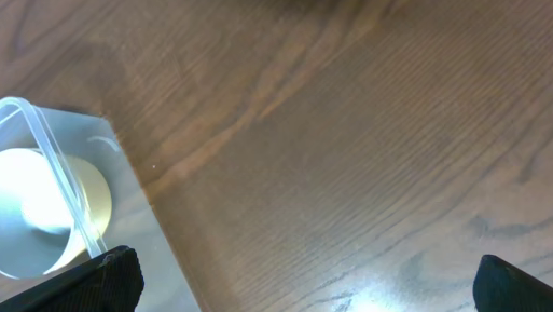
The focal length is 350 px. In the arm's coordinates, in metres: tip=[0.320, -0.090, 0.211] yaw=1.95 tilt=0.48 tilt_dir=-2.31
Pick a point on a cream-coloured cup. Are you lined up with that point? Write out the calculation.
Cream-coloured cup: at (29, 241)
Where the gripper would land: (359, 190)
Gap right in the image ≈ -0.328 m
Gap up in the image ≈ -0.058 m
Image right, in the arm's axes = (cos(yaw), sin(yaw)) = (cos(1.95), sin(1.95)) = (-0.370, 0.929)
Image up, in the arm's axes = (-sin(yaw), cos(yaw)) = (-0.929, -0.370)
Move = gap right · image right + gap up · image up = -0.328 · (-0.370, 0.929) + (-0.058) · (-0.929, -0.370) = (0.175, -0.283) m
New position = tip + move = (0.320, -0.090) + (0.175, -0.283) = (0.495, -0.373) m
Length of the move = √(0.175² + (-0.283)²) = 0.333 m
Lined up (within 0.02 m)? 0.333 ≥ 0.02, so no
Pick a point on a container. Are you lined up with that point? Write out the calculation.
Container: at (65, 135)
Where the gripper would land: (359, 190)
Gap right in the image ≈ -0.259 m
Gap up in the image ≈ 0.048 m
Image right, in the arm's axes = (cos(yaw), sin(yaw)) = (cos(1.95), sin(1.95)) = (-0.370, 0.929)
Image up, in the arm's axes = (-sin(yaw), cos(yaw)) = (-0.929, -0.370)
Move = gap right · image right + gap up · image up = -0.259 · (-0.370, 0.929) + 0.048 · (-0.929, -0.370) = (0.051, -0.258) m
New position = tip + move = (0.320, -0.090) + (0.051, -0.258) = (0.371, -0.348) m
Length of the move = √(0.051² + (-0.258)²) = 0.263 m
Lined up (within 0.02 m)? 0.263 ≥ 0.02, so no
